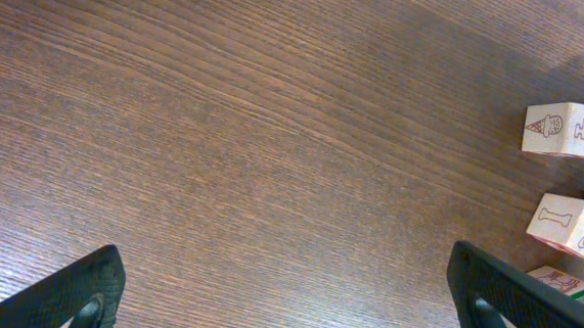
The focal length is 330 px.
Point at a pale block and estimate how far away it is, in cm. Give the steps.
Position in the image: (566, 127)
Edge pixels: (564, 154), (569, 103)
Span in pixels = √((569 − 564)² + (154 − 103)²) = 51 px
Real span ≈ 3.0 cm
Distance = focal length × real span / span in pixels = 330 × 3.0 / 51 = 19.4 cm
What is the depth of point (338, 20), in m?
0.203
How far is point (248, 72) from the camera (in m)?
0.196
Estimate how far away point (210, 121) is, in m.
0.193
